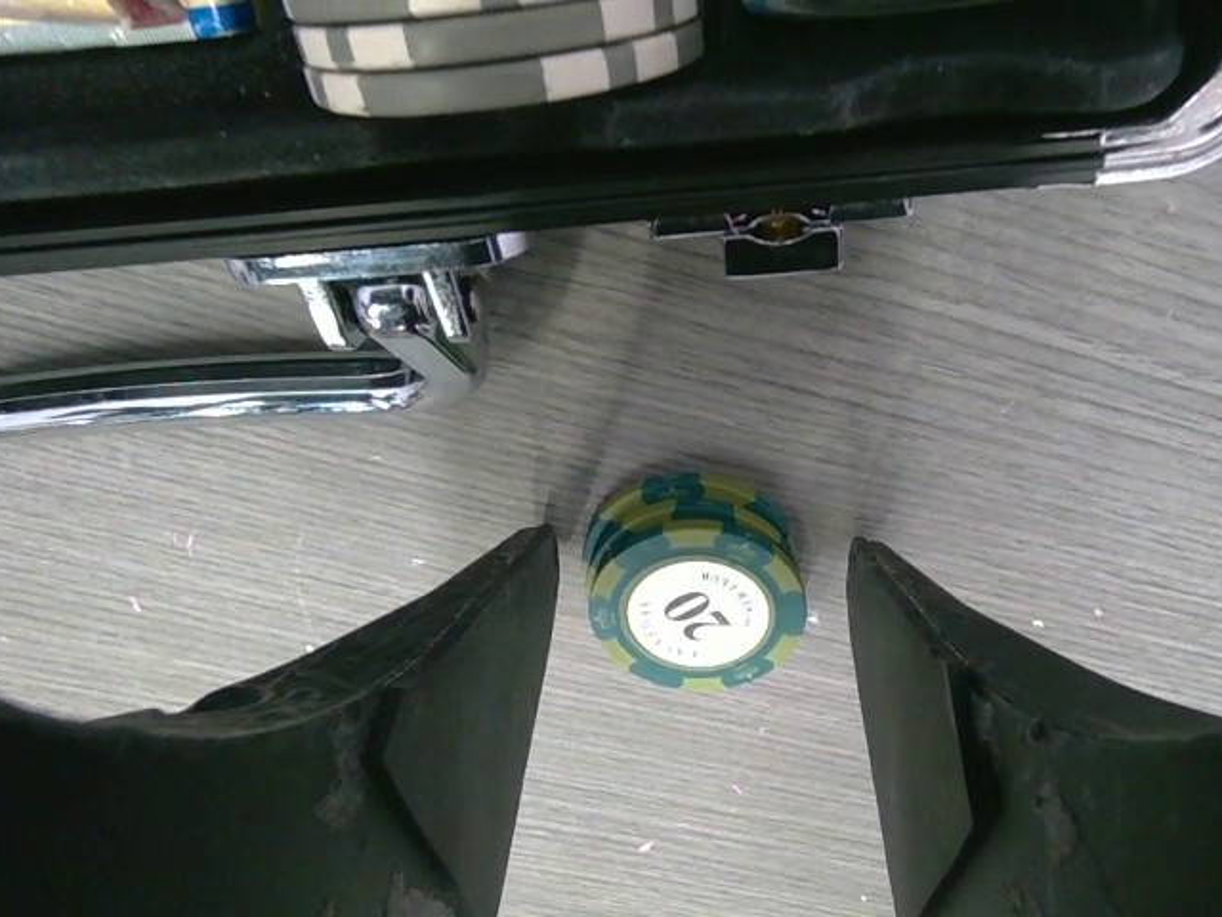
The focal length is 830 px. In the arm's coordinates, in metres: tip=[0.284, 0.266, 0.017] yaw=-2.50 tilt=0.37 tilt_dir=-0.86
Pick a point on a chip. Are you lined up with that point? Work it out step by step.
Chip: pixel (699, 612)
Going straight down, the gripper lands at: (696, 554)
Error right in the picture ≈ 0.001 m
Error up in the picture ≈ -0.006 m
Picture right, in the arm's axes = (cos(yaw), sin(yaw)) = (cos(-2.50), sin(-2.50)) = (-0.801, -0.598)
Picture up, in the arm's axes = (-sin(yaw), cos(yaw)) = (0.598, -0.801)
Move = error right × picture right + error up × picture up = 0.001 × (-0.801, -0.598) + (-0.006) × (0.598, -0.801) = (-0.004, 0.004) m
Target = tip + move = (0.284, 0.266) + (-0.004, 0.004) = (0.280, 0.270) m
Length of the move = √((-0.004)² + 0.004²) = 0.006 m
Lined up (within 0.02 m)? 0.006 < 0.02, so yes
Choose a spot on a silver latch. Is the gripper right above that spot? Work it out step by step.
Silver latch: pixel (778, 243)
Going straight down, the gripper lands at: (696, 554)
Error right in the picture ≈ 0.010 m
Error up in the picture ≈ 0.065 m
Picture right, in the arm's axes = (cos(yaw), sin(yaw)) = (cos(-2.50), sin(-2.50)) = (-0.801, -0.598)
Picture up, in the arm's axes = (-sin(yaw), cos(yaw)) = (0.598, -0.801)
Move = error right × picture right + error up × picture up = 0.010 × (-0.801, -0.598) + 0.065 × (0.598, -0.801) = (0.031, -0.058) m
Target = tip + move = (0.284, 0.266) + (0.031, -0.058) = (0.315, 0.208) m
Length of the move = √(0.031² + (-0.058)²) = 0.066 m
Lined up (within 0.02 m)? 0.066 ≥ 0.02, so no
